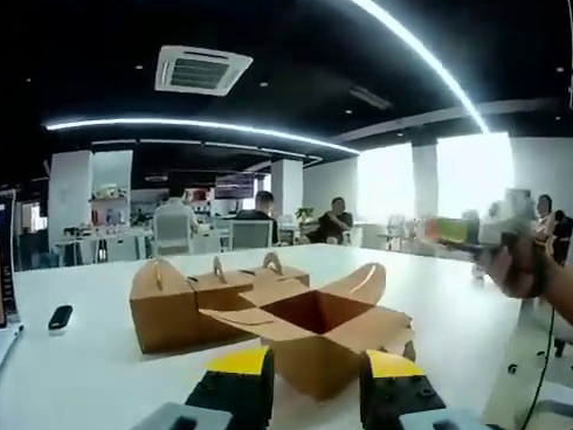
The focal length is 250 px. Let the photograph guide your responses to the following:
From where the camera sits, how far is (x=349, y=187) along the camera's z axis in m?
5.352

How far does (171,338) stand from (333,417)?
0.787ft

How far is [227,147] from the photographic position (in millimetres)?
5337

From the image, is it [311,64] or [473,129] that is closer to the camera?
[311,64]

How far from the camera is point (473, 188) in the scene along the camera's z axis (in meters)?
3.306

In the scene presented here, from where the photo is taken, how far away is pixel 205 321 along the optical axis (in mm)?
317

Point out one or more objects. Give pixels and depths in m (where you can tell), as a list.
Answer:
- open box (320, 341): 0.192 m
- white bench (94, 369)

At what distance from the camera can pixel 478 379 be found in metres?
0.170

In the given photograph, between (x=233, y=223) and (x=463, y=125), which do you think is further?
(x=463, y=125)

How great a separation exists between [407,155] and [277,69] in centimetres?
309.9

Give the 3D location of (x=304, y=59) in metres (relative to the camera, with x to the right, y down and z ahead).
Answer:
(0.160, -1.810, 2.427)

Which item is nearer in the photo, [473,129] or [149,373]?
[149,373]

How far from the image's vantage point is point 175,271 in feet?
1.123

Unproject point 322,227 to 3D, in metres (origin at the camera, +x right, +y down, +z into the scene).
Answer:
(0.530, 0.182, 3.631)

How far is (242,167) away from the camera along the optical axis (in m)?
6.060

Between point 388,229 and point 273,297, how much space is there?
440.6 centimetres

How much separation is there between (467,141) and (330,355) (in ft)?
15.363

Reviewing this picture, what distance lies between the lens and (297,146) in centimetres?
546.0
